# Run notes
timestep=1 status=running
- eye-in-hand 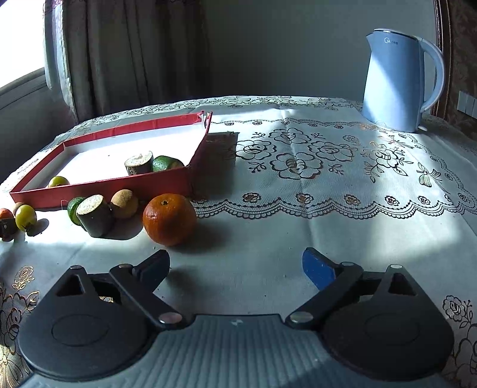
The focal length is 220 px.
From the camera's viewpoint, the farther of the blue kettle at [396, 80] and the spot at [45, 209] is the blue kettle at [396, 80].
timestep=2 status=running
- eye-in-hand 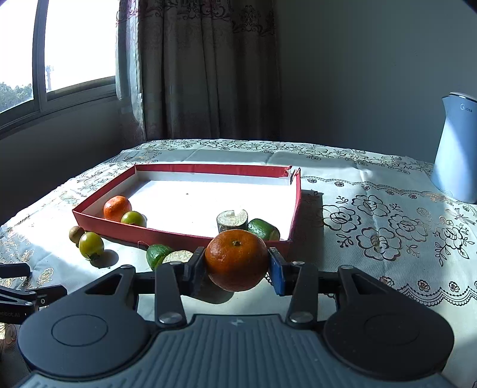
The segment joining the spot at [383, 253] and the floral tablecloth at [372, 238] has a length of 2.7 centimeters.
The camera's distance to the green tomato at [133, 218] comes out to 25.7 centimeters.
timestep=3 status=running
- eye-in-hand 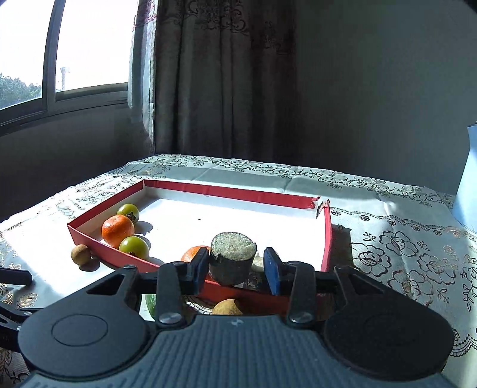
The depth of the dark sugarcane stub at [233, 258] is 13.5 centimeters.
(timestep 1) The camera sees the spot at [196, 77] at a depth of 116.3 centimeters.
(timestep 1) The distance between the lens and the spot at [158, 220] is 15.7 centimeters.
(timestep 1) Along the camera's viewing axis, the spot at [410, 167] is 25.0 centimeters out.
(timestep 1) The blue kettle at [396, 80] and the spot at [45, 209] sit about 67.0 centimeters from each other.
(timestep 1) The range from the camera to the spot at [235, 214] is 20.1 centimeters.
